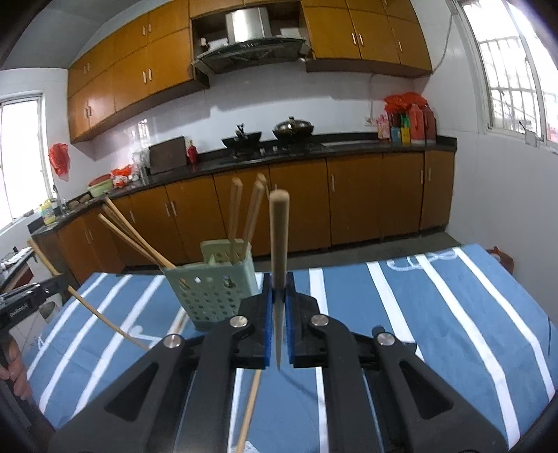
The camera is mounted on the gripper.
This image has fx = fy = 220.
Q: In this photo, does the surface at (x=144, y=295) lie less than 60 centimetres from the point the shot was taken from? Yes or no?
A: Yes
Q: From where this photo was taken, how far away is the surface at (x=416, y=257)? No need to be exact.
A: Looks like 44 centimetres.
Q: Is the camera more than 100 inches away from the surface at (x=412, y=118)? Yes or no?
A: No
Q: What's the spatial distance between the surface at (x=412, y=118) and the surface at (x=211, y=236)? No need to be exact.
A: It's about 191 centimetres.
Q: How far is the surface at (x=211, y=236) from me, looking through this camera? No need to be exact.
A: About 156 centimetres.
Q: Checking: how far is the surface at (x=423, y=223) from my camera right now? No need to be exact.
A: 152 centimetres from the camera.
